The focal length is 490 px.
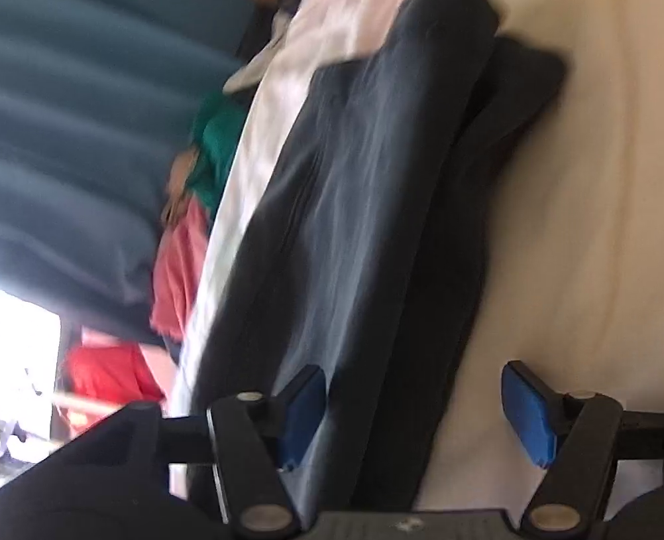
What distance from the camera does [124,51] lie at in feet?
4.020

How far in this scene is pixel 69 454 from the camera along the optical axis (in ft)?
0.249

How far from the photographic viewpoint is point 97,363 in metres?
1.080

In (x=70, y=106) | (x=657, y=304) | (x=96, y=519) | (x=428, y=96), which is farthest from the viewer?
(x=70, y=106)

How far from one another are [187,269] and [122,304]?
30.3 cm

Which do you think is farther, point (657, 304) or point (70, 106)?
point (70, 106)

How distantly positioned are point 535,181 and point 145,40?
139.7 cm

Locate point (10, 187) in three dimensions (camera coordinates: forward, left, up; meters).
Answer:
(1.169, 0.923, 0.222)

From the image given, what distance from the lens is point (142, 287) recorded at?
1263 millimetres

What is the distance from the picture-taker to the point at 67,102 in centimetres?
119.2

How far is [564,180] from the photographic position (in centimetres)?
13.1

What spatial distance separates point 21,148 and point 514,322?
1.448m

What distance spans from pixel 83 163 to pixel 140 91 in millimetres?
252

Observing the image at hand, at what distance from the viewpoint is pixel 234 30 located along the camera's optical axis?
129.8 centimetres

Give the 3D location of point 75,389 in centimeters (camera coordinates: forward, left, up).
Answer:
(108.0, 64.5, -28.8)

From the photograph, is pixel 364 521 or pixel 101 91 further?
pixel 101 91

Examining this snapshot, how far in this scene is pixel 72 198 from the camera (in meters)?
1.222

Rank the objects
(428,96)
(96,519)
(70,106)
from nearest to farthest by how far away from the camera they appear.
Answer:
(96,519)
(428,96)
(70,106)

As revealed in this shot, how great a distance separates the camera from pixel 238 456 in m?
0.075

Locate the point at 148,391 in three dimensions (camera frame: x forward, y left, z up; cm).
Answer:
(114.6, 46.3, -29.6)

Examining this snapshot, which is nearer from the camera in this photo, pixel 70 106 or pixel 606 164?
pixel 606 164

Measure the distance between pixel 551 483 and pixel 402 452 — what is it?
0.254 feet

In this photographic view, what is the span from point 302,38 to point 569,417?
1.403 ft
